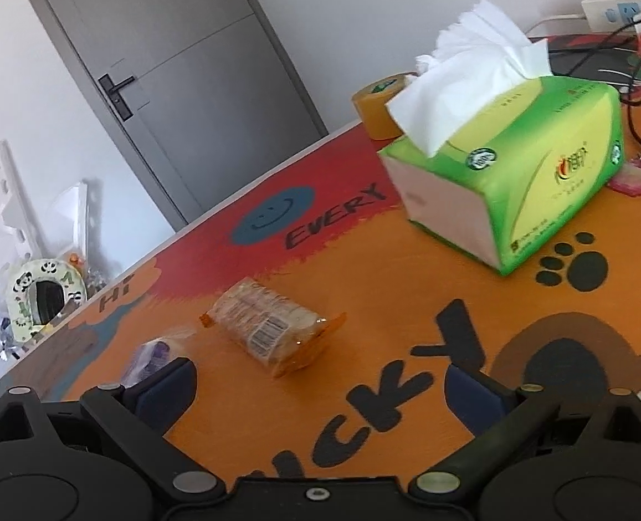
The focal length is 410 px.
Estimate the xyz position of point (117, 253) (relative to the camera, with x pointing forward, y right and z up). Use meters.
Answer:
(1.773, -0.942, 0.037)

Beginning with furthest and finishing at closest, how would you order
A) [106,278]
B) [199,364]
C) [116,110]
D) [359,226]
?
[106,278] → [116,110] → [359,226] → [199,364]

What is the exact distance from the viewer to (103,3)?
1.353 metres

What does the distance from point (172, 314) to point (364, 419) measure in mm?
222

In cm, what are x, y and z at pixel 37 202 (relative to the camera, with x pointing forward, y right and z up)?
(154.1, -126.6, 26.3)

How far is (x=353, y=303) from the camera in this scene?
24.6cm

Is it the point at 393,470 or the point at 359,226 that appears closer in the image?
the point at 393,470

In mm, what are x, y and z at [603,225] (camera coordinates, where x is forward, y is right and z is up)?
(193, 158, 20)

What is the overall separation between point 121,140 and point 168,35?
50.4 centimetres

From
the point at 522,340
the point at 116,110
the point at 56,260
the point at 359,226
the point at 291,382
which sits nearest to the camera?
the point at 522,340

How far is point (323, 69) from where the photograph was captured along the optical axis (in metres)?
1.508

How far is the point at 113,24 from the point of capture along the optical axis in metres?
1.410

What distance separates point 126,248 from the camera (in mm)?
1785

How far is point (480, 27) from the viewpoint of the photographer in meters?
0.211

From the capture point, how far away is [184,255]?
43.5 cm

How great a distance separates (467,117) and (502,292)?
0.095 meters

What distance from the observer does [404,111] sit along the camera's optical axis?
216 millimetres

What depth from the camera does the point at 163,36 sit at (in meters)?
1.516

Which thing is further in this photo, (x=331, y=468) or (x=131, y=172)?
(x=131, y=172)

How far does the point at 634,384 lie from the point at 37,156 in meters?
1.985

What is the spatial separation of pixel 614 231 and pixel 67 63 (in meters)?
1.918

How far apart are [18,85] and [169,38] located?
0.714 metres

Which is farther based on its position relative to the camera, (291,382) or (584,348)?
(291,382)
